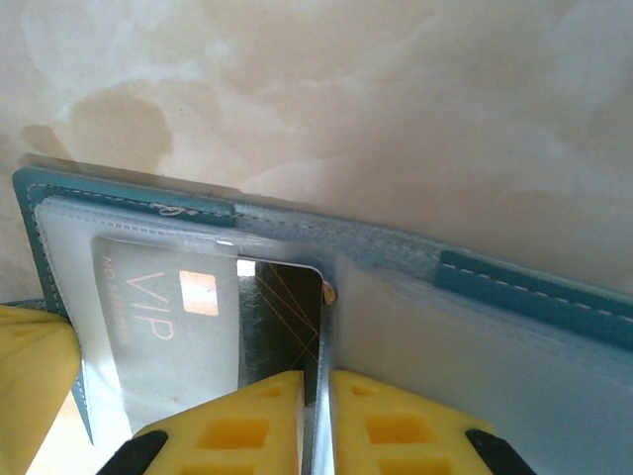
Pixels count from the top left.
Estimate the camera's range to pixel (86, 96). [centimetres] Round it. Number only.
8
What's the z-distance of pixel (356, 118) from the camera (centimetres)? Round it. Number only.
7
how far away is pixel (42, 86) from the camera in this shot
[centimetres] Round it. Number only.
8
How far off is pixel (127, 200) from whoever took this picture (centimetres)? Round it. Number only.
9
